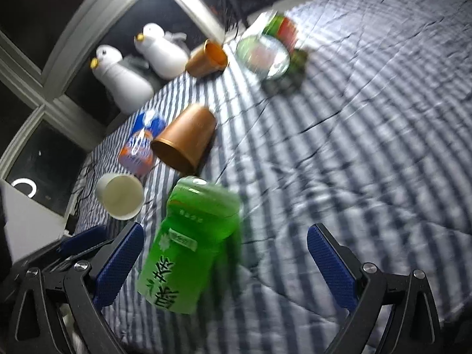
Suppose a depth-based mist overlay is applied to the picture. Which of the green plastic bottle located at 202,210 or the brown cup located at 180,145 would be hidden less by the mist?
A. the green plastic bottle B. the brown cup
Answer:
A
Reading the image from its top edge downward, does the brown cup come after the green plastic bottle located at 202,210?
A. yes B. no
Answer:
B
